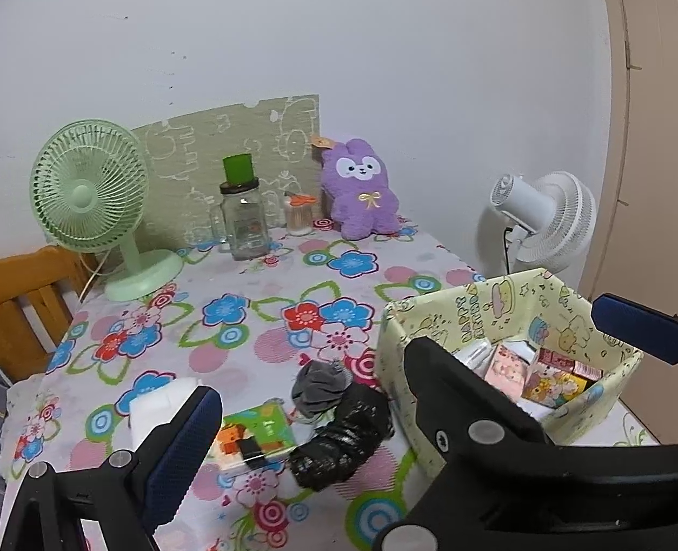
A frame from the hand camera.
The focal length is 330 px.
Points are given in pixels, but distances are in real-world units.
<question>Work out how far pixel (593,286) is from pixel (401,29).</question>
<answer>Somewhere around 45.7in.</answer>
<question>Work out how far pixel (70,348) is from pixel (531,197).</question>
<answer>Somewhere around 38.8in.</answer>
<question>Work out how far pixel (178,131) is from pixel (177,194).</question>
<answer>Somewhere around 5.4in.</answer>
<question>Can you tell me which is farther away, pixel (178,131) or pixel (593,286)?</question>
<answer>My answer is pixel (593,286).</answer>
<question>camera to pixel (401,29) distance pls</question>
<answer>Looks like 23.2in.</answer>
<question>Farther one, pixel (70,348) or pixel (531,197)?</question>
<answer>Pixel (531,197), by depth.</answer>
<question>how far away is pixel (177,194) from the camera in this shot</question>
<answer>It's 25.0in away.</answer>
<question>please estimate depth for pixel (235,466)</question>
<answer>About 9.0in from the camera.</answer>
